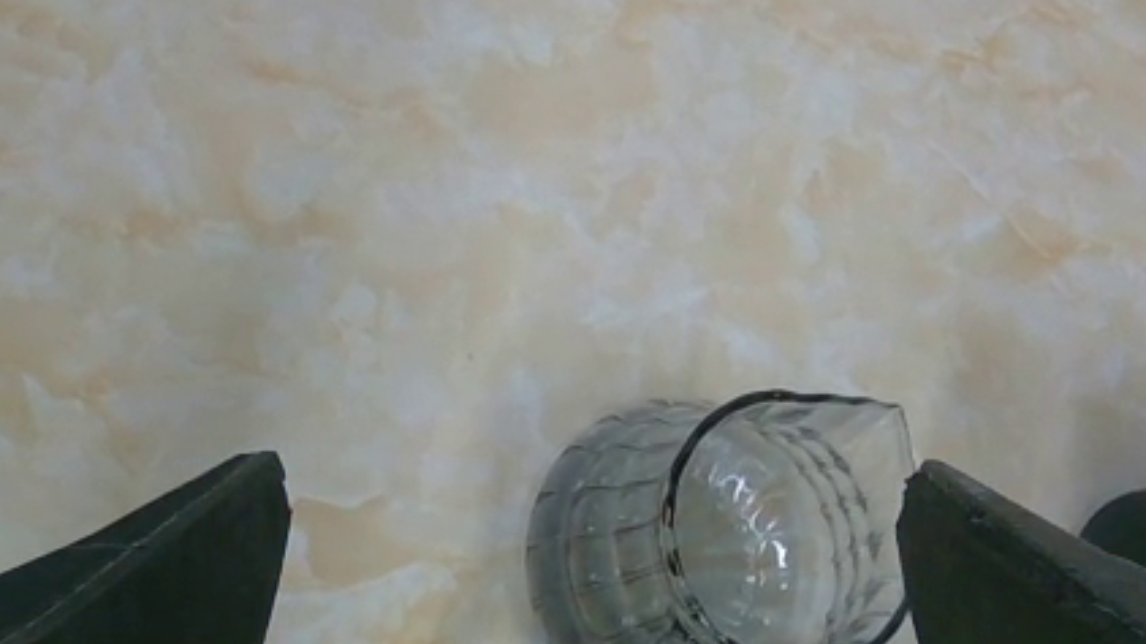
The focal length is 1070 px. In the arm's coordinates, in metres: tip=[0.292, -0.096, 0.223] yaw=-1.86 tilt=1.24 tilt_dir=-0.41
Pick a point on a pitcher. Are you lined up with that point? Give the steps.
Pitcher: at (712, 547)
Going straight down, the gripper lands at: (381, 627)
Error right in the image ≈ 0.076 m
Error up in the image ≈ 0.016 m
Image right, in the arm's axes = (cos(yaw), sin(yaw)) = (cos(-1.86), sin(-1.86)) = (-0.285, -0.958)
Image up, in the arm's axes = (-sin(yaw), cos(yaw)) = (0.958, -0.285)
Move = error right × image right + error up × image up = 0.076 × (-0.285, -0.958) + 0.016 × (0.958, -0.285) = (-0.006, -0.077) m
Target = tip + move = (0.292, -0.096) + (-0.006, -0.077) = (0.286, -0.173) m
Distance to move = √((-0.006)² + (-0.077)²) = 0.077 m
Lined up (within 0.02 m)? 0.077 ≥ 0.02, so no
